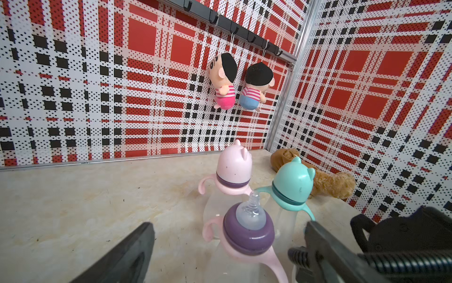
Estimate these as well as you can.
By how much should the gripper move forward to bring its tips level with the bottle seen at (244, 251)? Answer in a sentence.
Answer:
To be level with the bottle seen at (244, 251), the gripper must still advance 46 mm.
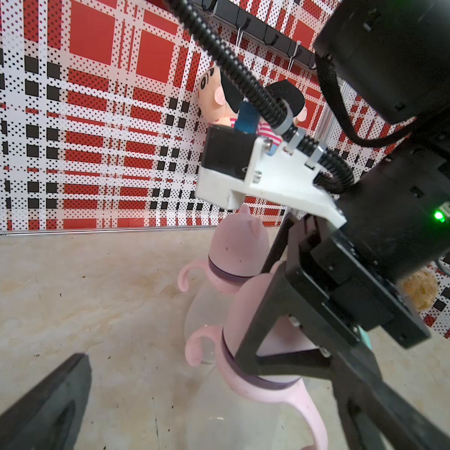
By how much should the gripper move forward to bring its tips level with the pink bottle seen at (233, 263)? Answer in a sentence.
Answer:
To be level with the pink bottle seen at (233, 263), the gripper must still advance 160 mm.
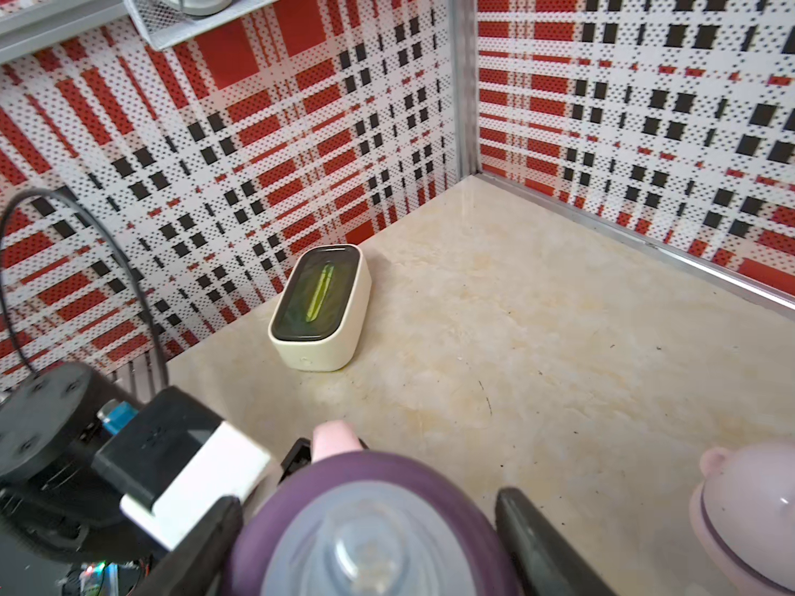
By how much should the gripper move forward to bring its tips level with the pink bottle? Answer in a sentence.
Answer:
To be level with the pink bottle, the gripper must still advance 66 mm.
